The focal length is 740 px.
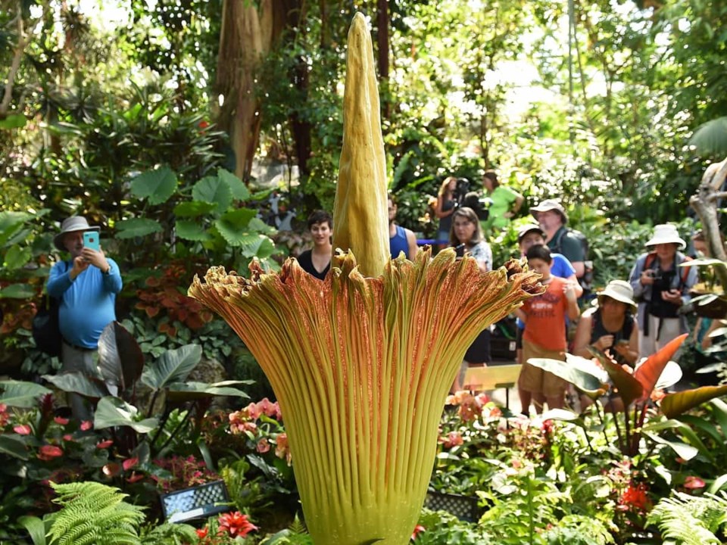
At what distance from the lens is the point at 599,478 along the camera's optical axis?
233cm

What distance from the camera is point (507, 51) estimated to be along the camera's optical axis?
10555mm

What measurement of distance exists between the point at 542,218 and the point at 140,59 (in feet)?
21.9

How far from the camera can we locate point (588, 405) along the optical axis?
342 cm

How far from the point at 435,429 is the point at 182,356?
2.06 m

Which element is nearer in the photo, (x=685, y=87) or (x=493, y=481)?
(x=493, y=481)

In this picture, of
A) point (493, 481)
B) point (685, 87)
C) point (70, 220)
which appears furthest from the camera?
point (685, 87)

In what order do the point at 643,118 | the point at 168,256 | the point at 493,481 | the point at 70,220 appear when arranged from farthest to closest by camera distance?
1. the point at 643,118
2. the point at 168,256
3. the point at 70,220
4. the point at 493,481

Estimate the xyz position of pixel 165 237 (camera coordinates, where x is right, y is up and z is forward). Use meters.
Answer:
(-1.71, 0.30, 6.34)

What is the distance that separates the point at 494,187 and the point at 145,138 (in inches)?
156

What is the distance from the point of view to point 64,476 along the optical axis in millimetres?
2574

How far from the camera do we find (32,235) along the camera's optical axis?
5781 mm

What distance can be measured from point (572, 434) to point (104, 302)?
7.62 ft

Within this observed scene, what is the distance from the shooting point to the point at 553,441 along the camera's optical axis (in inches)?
114

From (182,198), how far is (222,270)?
218 inches

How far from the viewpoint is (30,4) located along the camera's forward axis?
7035 mm

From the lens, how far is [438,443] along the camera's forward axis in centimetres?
283

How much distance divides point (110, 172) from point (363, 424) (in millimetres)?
5796

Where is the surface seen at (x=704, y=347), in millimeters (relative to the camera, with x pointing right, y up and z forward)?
(1718, -376, 3707)

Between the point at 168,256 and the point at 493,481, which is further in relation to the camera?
the point at 168,256

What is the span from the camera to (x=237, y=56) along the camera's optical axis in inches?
298

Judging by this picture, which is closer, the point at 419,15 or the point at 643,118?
the point at 419,15

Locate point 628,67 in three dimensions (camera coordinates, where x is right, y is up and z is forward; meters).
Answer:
(5.25, 4.07, 14.61)
